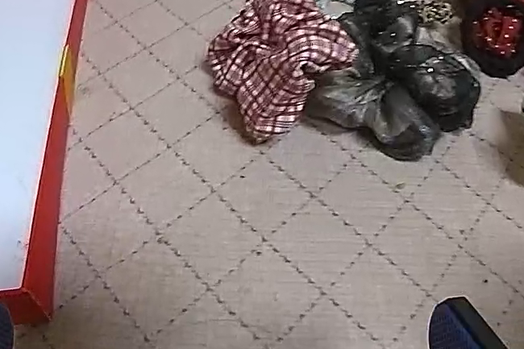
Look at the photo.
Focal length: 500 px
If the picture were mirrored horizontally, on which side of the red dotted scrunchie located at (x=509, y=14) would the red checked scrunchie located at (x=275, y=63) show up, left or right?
right
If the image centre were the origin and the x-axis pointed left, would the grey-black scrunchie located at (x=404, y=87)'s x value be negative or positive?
negative
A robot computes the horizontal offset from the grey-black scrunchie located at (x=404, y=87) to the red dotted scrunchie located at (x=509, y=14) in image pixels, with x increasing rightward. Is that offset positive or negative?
positive
